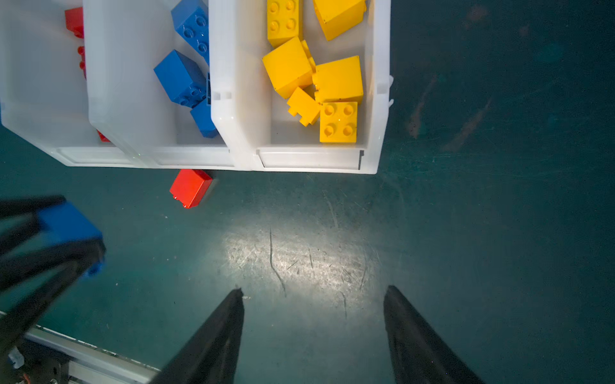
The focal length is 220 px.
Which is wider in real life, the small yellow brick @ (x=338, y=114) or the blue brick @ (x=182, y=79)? the blue brick
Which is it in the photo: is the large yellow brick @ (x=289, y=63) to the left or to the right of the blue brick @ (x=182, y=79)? right
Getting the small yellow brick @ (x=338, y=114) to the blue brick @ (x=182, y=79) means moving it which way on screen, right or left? left
